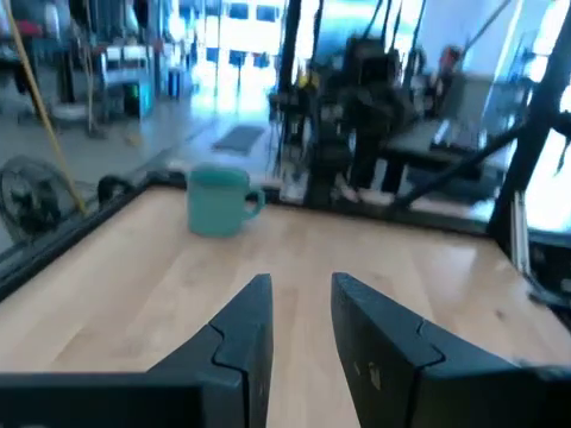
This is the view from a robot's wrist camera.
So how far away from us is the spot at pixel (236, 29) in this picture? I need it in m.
4.843 m
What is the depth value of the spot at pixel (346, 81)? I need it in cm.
62.3 cm
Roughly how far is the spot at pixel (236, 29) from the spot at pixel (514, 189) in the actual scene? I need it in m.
4.801 m
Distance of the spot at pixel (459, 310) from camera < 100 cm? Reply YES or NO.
YES
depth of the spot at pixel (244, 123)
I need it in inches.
187.3 in
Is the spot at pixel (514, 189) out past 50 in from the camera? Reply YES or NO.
NO
